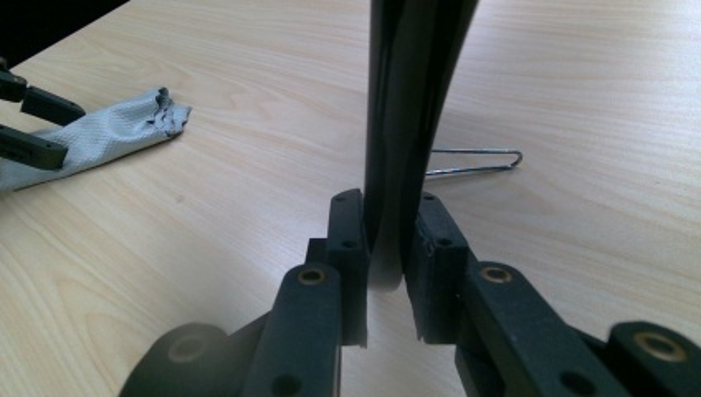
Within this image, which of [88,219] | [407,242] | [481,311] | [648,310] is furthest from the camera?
[88,219]

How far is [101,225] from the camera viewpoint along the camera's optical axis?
236 mm

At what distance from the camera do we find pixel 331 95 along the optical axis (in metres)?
0.276

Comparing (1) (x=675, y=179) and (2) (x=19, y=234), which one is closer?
(1) (x=675, y=179)

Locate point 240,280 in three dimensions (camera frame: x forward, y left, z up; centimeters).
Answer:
(18.9, 5.8, -4.3)

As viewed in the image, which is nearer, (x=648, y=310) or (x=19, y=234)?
(x=648, y=310)

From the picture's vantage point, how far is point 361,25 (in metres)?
0.337

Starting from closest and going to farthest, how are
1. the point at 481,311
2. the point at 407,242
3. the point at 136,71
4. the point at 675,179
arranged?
the point at 481,311 → the point at 407,242 → the point at 675,179 → the point at 136,71

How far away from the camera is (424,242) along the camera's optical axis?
0.263 feet

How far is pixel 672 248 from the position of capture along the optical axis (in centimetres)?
15.7

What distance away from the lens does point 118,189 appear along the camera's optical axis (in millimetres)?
256

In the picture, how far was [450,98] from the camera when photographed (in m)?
0.249

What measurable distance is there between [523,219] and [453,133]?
0.073 metres

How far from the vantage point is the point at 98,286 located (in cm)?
20.5

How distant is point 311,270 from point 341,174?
15.3 centimetres

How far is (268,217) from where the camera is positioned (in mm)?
212

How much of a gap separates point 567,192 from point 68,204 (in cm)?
32.4

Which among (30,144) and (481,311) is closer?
(481,311)

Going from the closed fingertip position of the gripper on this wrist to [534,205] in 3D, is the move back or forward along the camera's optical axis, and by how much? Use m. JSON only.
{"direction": "forward", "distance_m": 0.071}

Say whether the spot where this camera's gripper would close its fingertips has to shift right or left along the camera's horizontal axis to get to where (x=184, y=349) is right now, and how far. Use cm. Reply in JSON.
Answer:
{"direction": "left", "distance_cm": 3.5}

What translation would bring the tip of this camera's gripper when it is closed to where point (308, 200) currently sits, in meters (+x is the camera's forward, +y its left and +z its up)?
(0.102, 0.034, 0.005)

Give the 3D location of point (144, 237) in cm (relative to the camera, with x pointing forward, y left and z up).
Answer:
(22.2, 12.7, -2.4)

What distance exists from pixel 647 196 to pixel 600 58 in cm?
11.9

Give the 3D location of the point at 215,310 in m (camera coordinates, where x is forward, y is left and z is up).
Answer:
(0.181, 0.068, -0.056)

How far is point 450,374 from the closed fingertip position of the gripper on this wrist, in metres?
0.077

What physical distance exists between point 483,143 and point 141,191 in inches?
9.08

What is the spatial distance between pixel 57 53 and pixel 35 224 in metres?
0.314
